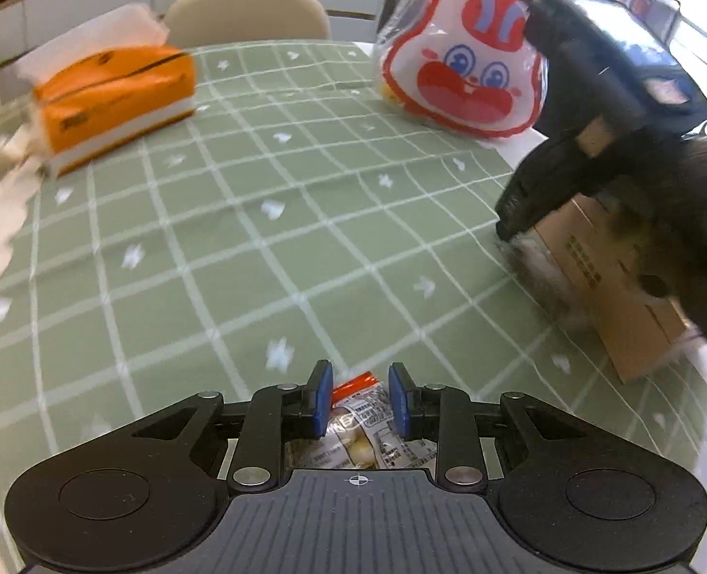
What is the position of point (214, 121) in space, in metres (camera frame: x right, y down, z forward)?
(-0.134, -0.159, 0.303)

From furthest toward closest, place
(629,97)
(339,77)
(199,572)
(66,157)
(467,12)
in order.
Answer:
(339,77), (467,12), (66,157), (629,97), (199,572)

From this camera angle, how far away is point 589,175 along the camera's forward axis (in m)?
0.14

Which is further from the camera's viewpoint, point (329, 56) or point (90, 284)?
point (329, 56)

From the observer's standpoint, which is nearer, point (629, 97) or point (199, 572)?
point (199, 572)

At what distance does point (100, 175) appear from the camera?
227 millimetres

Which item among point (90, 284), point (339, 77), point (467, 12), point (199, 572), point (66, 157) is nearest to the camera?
point (199, 572)

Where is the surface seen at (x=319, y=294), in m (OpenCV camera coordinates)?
(-0.019, 0.004, 0.202)

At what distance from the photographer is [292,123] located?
12.81 inches

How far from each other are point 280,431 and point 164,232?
0.18 metres

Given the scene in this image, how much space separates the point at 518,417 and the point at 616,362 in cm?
20.2

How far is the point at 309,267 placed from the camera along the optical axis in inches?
8.36

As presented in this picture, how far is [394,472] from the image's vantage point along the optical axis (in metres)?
0.06

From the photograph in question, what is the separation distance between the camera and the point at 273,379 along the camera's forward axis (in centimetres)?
16.4

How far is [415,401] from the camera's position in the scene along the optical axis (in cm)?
10.6

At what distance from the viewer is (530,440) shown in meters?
0.07

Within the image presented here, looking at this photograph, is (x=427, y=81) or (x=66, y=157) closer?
(x=66, y=157)

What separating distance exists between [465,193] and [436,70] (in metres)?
0.15

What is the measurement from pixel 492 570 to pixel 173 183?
0.916 ft

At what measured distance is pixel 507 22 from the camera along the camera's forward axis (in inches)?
11.56

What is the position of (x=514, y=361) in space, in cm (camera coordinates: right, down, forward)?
(9.7, 4.5, 20.0)

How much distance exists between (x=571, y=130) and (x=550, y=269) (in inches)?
6.32

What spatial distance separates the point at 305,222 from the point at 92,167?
19.6cm
